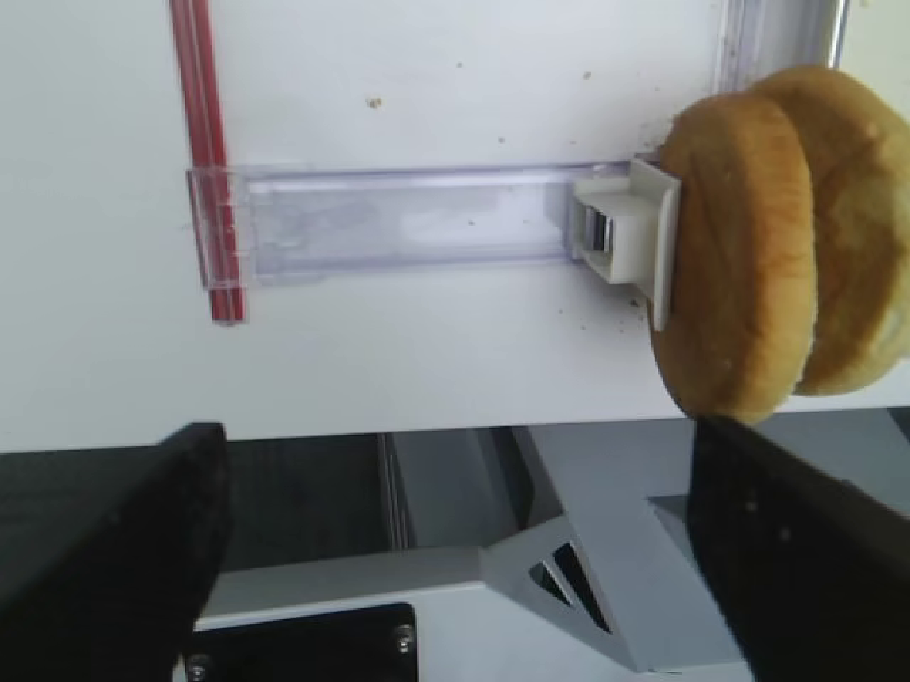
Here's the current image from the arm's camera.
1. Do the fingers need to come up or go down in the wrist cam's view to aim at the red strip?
That's a move up.
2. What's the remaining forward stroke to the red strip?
Estimated 11.7 centimetres.
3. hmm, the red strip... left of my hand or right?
For the red strip, it's left.
